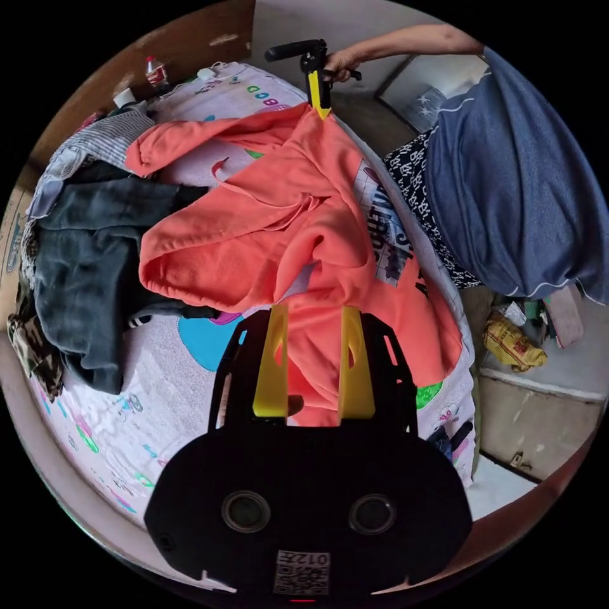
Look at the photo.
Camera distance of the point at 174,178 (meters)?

0.262 meters

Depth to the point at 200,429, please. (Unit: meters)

0.328 meters

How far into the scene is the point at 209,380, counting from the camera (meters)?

0.318 meters

